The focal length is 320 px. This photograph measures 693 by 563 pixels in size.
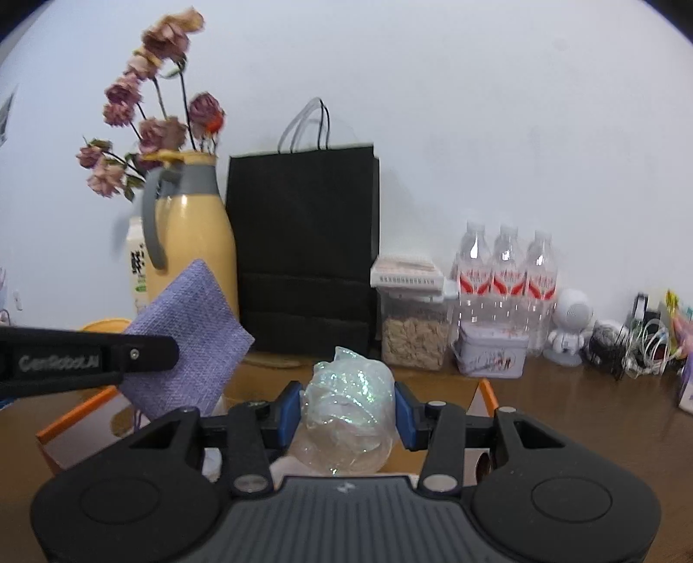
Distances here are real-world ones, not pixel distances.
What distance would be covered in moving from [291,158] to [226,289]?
0.736 ft

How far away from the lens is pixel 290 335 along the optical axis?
0.51 metres

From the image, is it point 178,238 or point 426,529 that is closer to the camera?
point 426,529

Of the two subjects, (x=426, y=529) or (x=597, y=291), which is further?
(x=597, y=291)

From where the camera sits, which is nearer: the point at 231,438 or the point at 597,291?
the point at 231,438

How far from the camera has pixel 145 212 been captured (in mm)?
311

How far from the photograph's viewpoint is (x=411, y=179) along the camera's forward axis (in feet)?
1.72

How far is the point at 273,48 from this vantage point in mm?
489

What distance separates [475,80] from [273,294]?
0.54m

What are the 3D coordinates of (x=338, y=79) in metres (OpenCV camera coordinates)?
(-0.017, -0.441, 0.492)

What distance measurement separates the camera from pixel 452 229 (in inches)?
20.99

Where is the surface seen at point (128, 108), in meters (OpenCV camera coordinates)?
(-0.404, -0.378, 0.401)

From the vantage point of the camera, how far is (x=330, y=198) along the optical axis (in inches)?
17.70

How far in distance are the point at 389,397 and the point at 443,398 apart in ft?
0.62

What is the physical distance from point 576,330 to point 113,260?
108.2 cm

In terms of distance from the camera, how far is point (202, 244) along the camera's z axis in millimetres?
375

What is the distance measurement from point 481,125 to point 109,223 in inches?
35.92

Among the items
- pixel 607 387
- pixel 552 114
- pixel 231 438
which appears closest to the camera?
pixel 231 438

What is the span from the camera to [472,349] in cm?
44.1

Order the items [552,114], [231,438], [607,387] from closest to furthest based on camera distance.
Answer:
[231,438] → [607,387] → [552,114]

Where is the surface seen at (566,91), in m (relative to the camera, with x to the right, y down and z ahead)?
(0.428, -0.434, 0.403)

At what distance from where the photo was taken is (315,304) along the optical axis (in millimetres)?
491

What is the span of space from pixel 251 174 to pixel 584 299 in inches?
23.92
